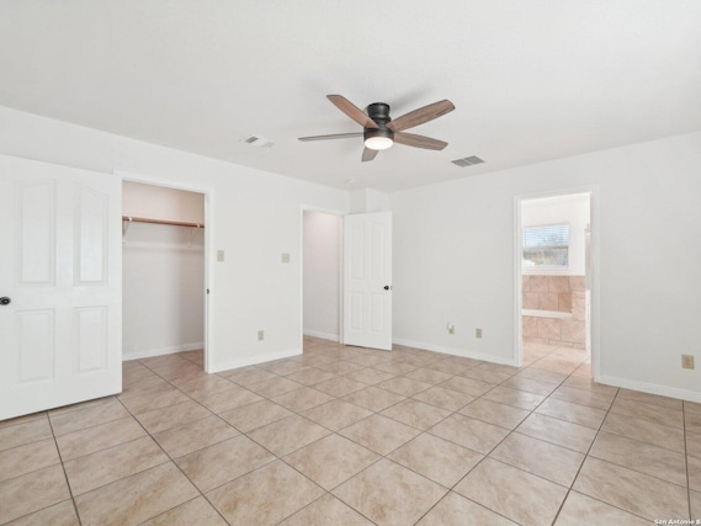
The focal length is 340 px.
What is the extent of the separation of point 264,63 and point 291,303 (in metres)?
3.22

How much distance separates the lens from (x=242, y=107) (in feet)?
9.15

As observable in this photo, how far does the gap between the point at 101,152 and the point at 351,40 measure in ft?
8.99

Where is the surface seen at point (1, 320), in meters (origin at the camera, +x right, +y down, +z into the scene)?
(-2.70, 0.45, 2.81)

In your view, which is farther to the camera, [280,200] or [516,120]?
[280,200]

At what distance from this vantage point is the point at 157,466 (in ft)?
7.06

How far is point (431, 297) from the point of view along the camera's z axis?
16.6 feet

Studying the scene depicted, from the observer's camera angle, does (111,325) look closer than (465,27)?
No

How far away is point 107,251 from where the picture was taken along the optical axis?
329 centimetres

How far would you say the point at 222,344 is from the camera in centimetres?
416

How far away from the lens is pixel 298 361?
4.52 metres

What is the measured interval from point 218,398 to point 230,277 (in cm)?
148

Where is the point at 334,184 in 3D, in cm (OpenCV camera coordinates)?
(-22, -117, 514)

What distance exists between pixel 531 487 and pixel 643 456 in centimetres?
93

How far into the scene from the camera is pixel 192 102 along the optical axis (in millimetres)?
2731

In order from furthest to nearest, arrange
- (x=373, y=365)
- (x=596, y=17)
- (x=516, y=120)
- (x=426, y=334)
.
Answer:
1. (x=426, y=334)
2. (x=373, y=365)
3. (x=516, y=120)
4. (x=596, y=17)

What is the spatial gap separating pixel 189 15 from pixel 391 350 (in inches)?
172

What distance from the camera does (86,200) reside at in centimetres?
317

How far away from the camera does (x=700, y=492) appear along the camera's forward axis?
1775mm

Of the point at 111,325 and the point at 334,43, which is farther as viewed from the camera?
the point at 111,325

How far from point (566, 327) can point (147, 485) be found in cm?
564

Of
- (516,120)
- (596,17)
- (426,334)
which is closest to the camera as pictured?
(596,17)

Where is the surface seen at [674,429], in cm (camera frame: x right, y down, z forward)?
(245, 126, 249)
